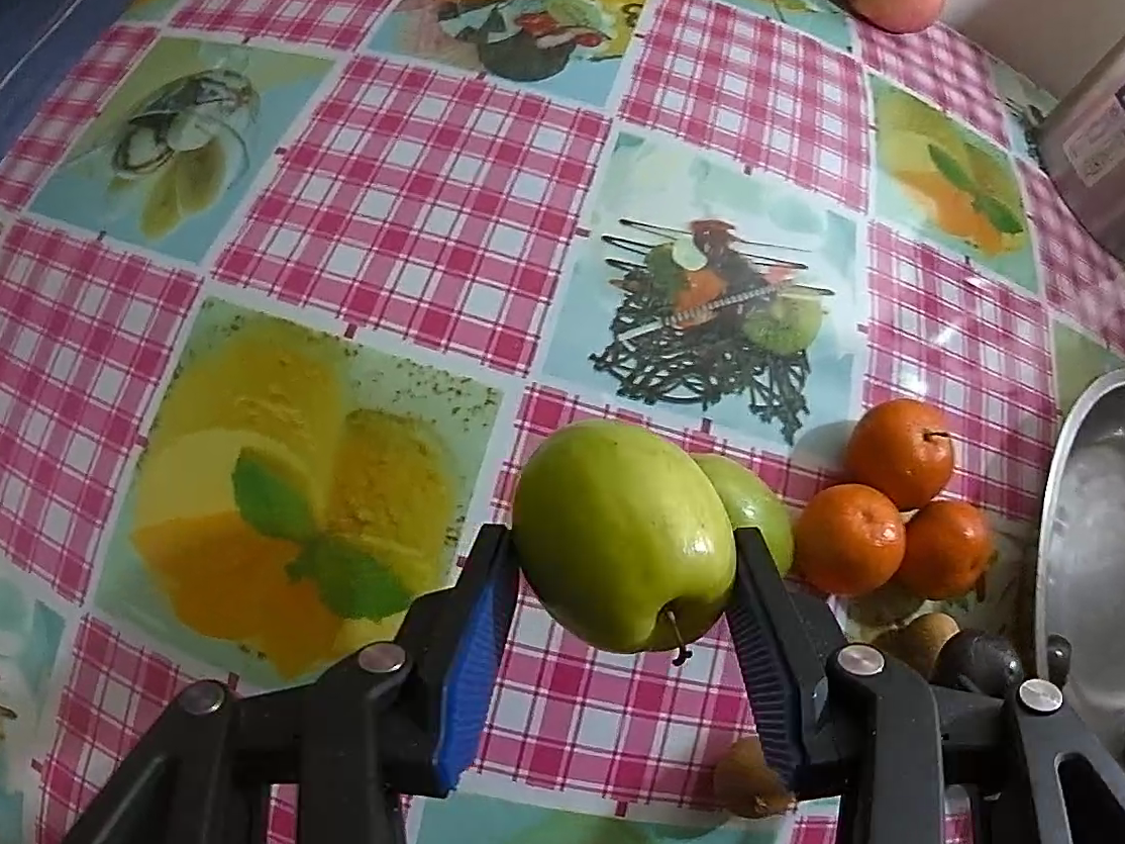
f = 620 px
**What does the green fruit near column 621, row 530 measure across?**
37 millimetres

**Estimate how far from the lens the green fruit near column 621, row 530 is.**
97 millimetres

